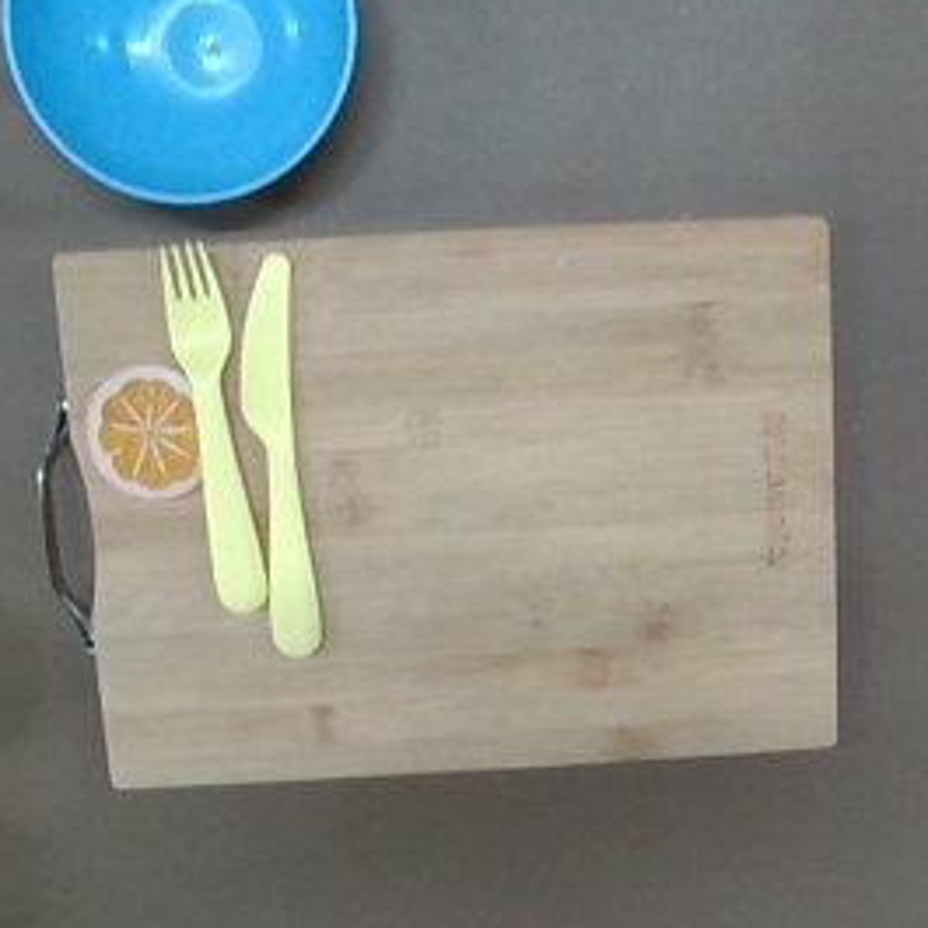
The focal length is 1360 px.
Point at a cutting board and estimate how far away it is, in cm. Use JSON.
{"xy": [569, 439], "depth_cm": 58.6}
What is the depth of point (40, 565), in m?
0.598
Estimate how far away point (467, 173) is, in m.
0.580
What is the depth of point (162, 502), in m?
0.581
